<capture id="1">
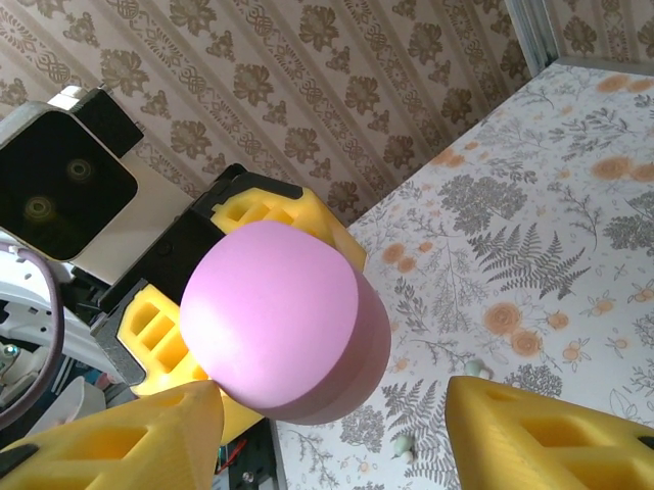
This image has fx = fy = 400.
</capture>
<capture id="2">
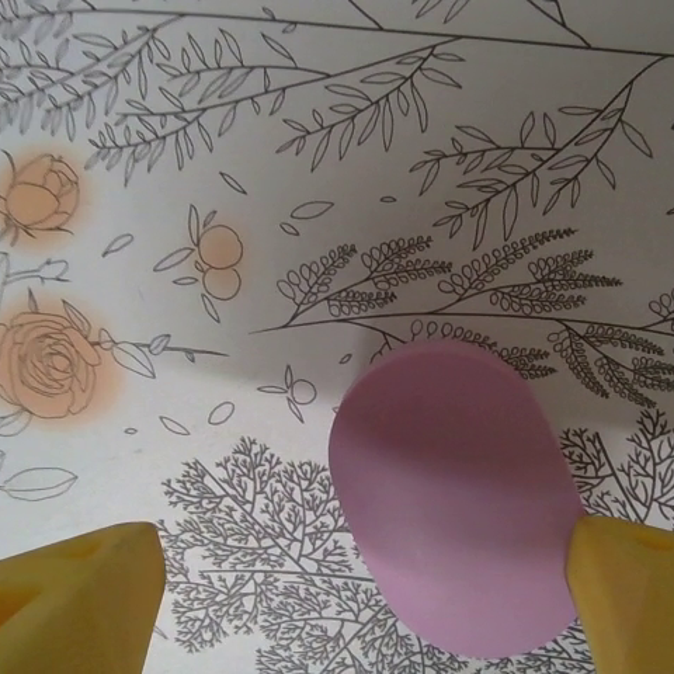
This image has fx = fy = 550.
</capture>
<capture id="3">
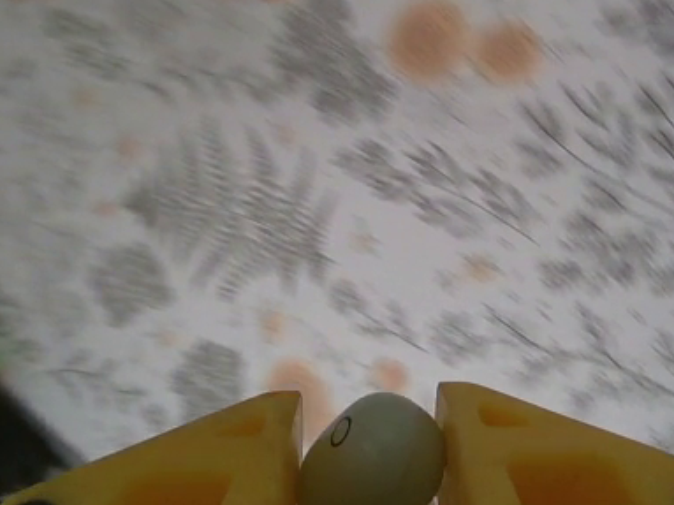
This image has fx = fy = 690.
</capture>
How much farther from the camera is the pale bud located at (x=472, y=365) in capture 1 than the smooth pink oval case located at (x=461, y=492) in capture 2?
336 mm
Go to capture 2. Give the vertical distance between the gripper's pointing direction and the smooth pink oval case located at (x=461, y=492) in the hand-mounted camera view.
Up 8 mm
